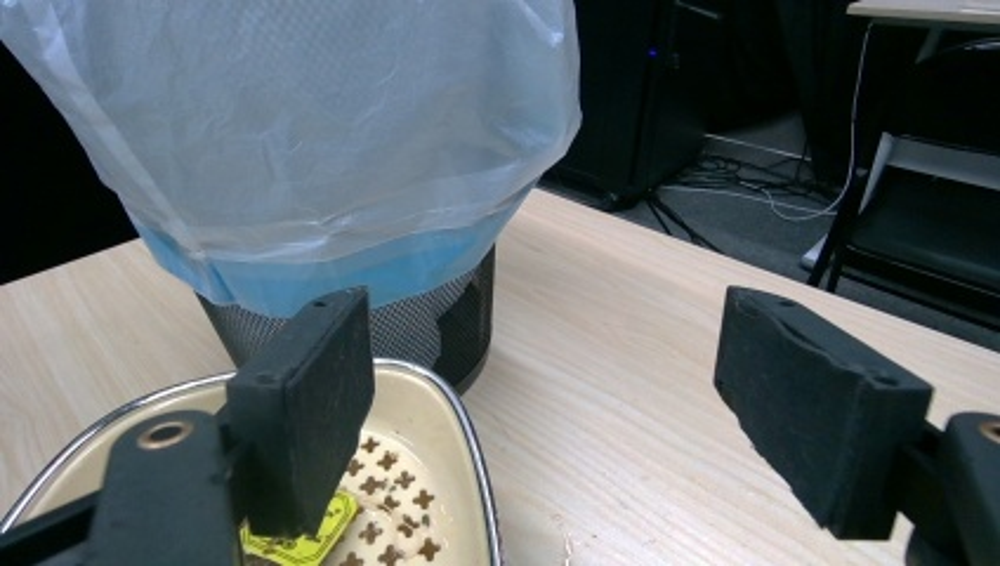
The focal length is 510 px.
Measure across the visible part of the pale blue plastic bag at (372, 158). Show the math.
Physical span ≈ 19.0 cm
Opposite edges: (90, 158), (560, 158)
Span in the image = 560 − 90 = 470 px
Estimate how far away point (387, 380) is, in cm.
20.2
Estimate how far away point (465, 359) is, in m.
0.346
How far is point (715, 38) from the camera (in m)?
1.796
